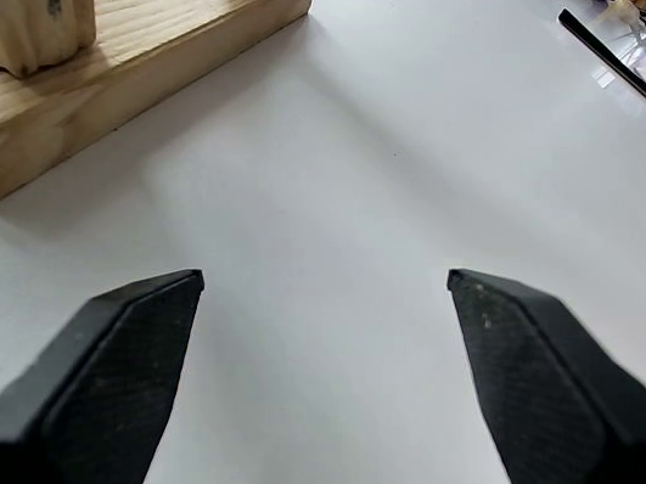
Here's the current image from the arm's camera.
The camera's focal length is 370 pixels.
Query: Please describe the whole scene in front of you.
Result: My two black fingers come in from the lower left and lower right, with nothing held between them. Beneath them is a plain white surface with soft shadows. A pale wooden piece with another bit of wood on it sits in the top left corner, and a thin black strip lies near some clear, shiny material in the top right.
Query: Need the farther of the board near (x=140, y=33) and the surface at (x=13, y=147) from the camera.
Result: board near (x=140, y=33)
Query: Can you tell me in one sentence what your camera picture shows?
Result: Two dark gripper fingers are spread apart over a mostly bare white surface, with a piece of pale wood at the top left and a thin black strip at the top right.
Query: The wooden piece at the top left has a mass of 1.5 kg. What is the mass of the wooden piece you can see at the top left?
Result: The wooden piece has a mass of 1.5 kg.
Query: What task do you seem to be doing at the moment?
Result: Unclear; open gripper over a white surface
